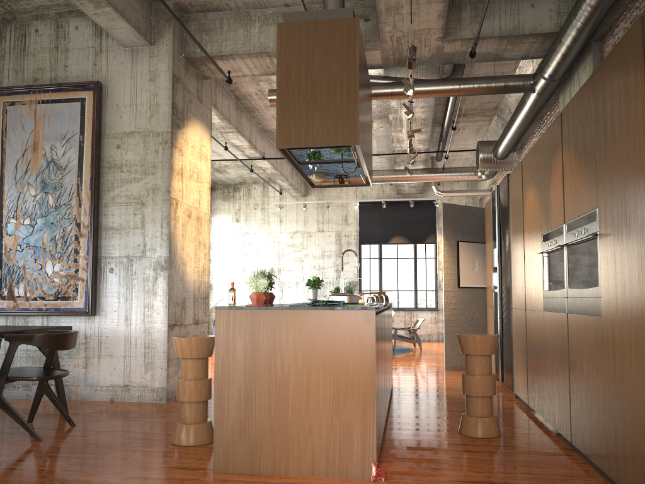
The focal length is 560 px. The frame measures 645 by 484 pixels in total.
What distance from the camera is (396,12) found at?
6.55 meters

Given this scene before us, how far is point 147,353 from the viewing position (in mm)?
7170

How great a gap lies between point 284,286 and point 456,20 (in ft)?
40.1

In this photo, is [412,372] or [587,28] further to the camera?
[412,372]

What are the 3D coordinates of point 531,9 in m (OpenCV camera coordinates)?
(2.65, -3.17, 7.08)

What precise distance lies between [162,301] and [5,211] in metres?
2.54

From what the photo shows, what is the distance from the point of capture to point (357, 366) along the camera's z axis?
4.15m

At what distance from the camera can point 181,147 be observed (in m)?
7.66

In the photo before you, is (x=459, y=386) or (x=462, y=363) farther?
(x=462, y=363)

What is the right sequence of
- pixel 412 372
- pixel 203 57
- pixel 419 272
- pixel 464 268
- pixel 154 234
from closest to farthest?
1. pixel 154 234
2. pixel 203 57
3. pixel 412 372
4. pixel 464 268
5. pixel 419 272

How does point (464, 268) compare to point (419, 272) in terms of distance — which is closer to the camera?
point (464, 268)

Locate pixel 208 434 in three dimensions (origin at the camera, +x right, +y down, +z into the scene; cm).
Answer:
(-104, 160, 512)

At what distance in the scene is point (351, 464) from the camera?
4.11 m

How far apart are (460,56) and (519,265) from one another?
304 centimetres

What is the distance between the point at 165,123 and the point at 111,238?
1678 millimetres

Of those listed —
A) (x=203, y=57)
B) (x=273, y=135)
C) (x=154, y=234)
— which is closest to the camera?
(x=154, y=234)

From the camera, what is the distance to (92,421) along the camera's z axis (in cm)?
600

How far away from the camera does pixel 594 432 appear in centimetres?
422

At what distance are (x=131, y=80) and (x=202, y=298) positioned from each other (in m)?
3.20

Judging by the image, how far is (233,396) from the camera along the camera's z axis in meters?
4.28

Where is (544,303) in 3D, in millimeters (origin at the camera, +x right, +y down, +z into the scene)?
(2275, 445, 5720)

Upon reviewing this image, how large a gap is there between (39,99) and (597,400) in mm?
7532

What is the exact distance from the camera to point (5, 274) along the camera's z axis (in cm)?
749
